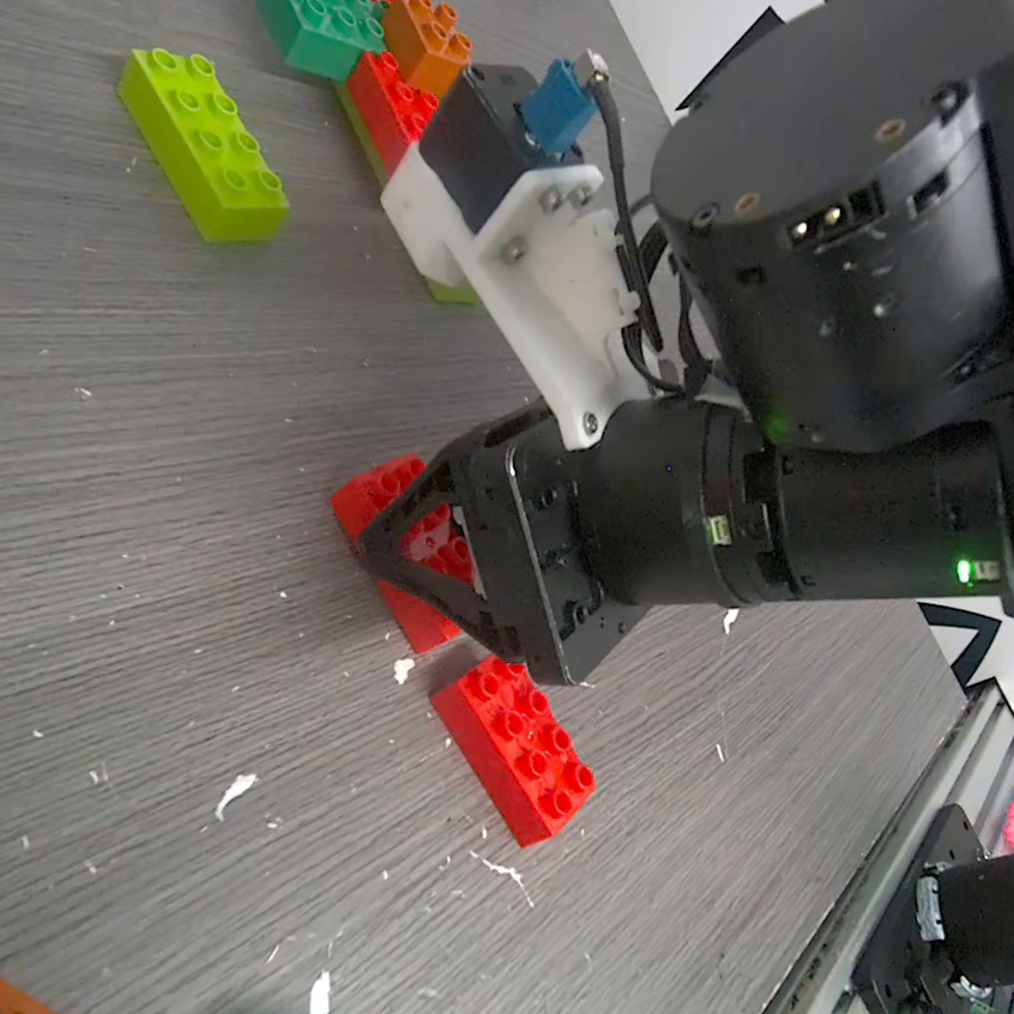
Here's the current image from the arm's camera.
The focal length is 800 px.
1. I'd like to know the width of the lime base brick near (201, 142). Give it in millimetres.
36 mm
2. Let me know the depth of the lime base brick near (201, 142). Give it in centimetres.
29.8 cm
